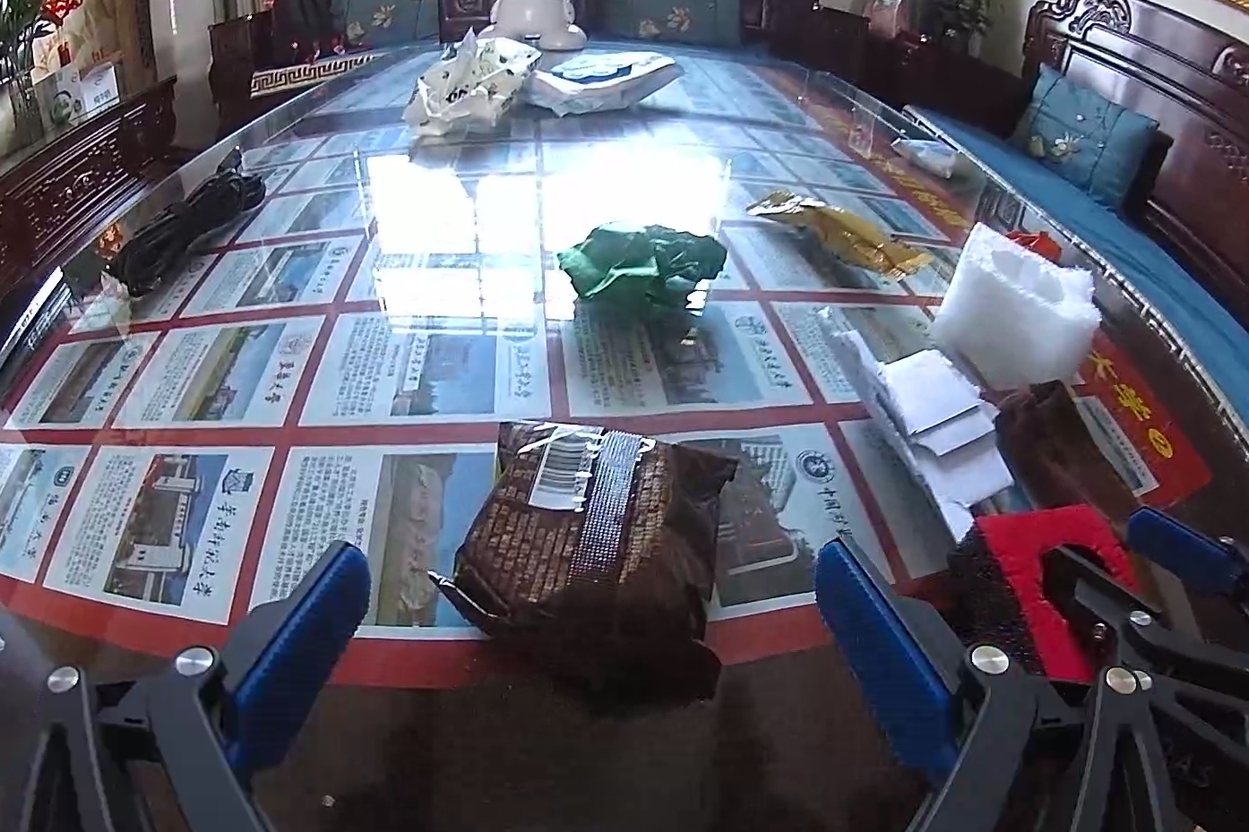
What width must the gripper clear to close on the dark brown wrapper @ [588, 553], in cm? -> 6.4cm
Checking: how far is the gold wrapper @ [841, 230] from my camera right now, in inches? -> 11.1in
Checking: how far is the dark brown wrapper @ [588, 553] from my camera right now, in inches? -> 4.9in
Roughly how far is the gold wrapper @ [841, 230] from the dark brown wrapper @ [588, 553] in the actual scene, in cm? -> 24.9cm
